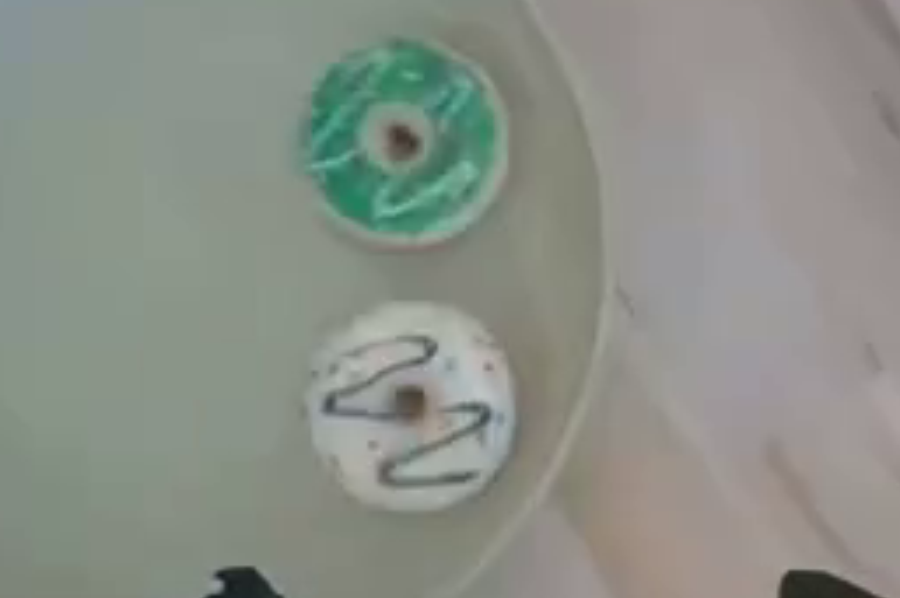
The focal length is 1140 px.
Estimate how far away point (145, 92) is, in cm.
27.6
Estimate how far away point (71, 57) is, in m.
0.276
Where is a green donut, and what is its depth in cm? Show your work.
Pixel: (404, 138)
Edge pixels: (302, 141), (506, 141)
Size in the image = 506 − 302 = 204 px
Actual size ≈ 4.7 cm
Depth = focal length × actual size ÷ size in the image = 1140 × 4.7 ÷ 204 = 26.3 cm
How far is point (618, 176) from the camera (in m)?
0.278
